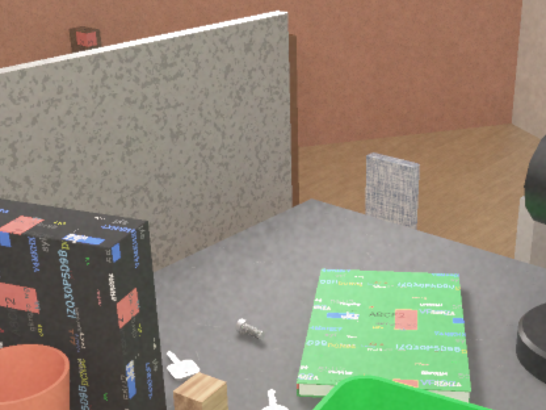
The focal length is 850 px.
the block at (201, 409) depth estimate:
74.2 centimeters
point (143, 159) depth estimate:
109.6 centimeters
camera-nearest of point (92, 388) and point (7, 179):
point (92, 388)
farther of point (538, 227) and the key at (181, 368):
point (538, 227)
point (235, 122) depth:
120.8 centimeters
